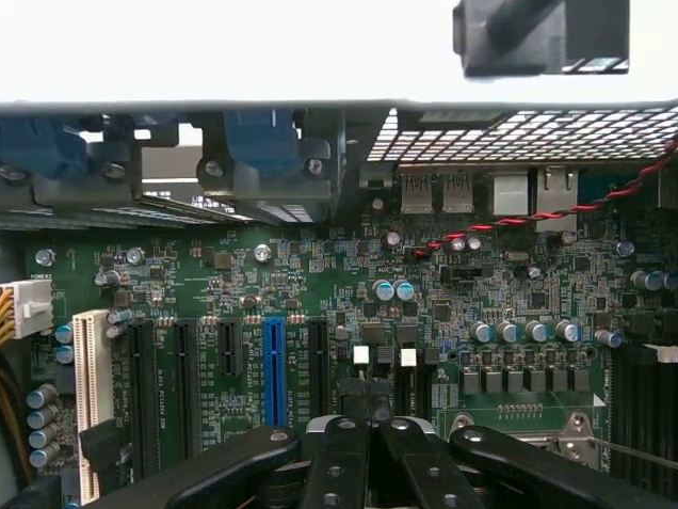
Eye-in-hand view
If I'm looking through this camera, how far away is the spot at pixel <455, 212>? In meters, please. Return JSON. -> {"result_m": 0.183}
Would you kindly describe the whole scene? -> The photo looks into an open metal case holding a green circuit board crowded with small components, capacitors and long slots, one of them blue. A twisted red and black wire runs across the upper right, near a perforated metal panel. A dark gripper reaches in from the bottom edge.
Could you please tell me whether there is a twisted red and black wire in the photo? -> Yes, there is.
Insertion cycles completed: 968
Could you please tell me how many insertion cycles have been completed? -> 968 cycles
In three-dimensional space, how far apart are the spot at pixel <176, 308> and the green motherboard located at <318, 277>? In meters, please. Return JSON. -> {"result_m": 0.068}
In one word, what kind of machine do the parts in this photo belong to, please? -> Computer
